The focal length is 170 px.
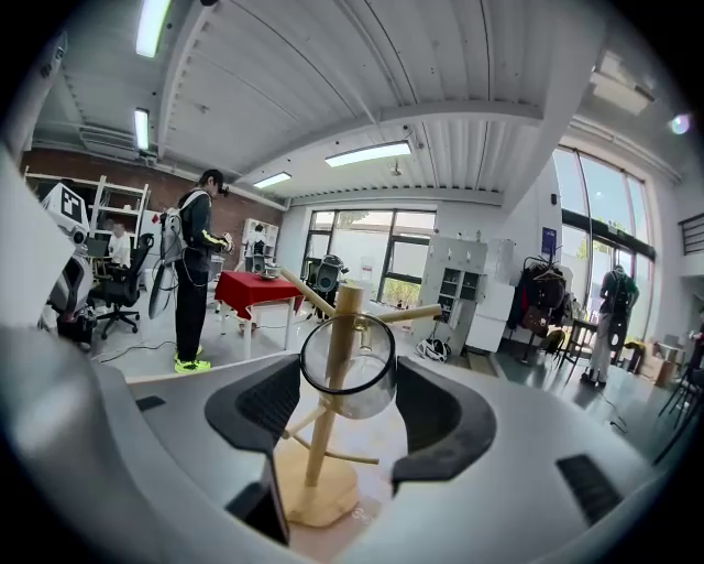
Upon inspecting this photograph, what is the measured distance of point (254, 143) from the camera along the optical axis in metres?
2.151

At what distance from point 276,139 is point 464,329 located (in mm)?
4170

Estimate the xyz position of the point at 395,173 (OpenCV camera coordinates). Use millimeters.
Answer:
(647, -1498, 2102)

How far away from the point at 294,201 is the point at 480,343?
5716 mm

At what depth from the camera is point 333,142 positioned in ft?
6.827

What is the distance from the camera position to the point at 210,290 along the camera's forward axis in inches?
114.58

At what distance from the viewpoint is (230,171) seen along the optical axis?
306.8 centimetres

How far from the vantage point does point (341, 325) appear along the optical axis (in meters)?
0.093

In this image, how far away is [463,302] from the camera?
2240 mm

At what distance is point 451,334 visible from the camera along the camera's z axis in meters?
2.299

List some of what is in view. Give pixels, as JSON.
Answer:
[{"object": "cup", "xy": [351, 369]}]

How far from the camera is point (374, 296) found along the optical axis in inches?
149.45

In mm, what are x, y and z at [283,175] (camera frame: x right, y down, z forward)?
(-1219, -1881, 2645)

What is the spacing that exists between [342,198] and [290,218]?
6.559 feet

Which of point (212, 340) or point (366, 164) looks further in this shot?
point (366, 164)

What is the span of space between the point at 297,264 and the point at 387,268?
2613 mm

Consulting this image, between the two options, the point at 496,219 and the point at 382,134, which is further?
the point at 496,219

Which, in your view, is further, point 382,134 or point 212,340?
point 382,134
